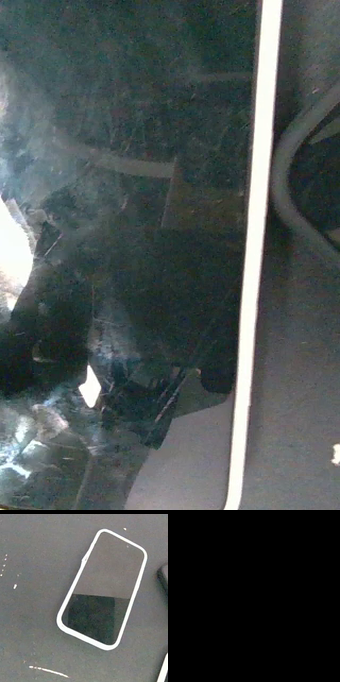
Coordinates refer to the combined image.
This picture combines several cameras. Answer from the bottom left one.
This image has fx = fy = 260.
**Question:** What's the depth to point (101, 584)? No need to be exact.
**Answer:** 315 millimetres.

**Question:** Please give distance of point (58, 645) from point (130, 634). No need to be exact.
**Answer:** 88 millimetres.

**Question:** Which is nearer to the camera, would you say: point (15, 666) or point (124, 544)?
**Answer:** Point (15, 666).

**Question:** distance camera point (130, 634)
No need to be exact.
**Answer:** 312 millimetres.

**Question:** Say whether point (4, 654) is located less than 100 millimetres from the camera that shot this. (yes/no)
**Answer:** No.

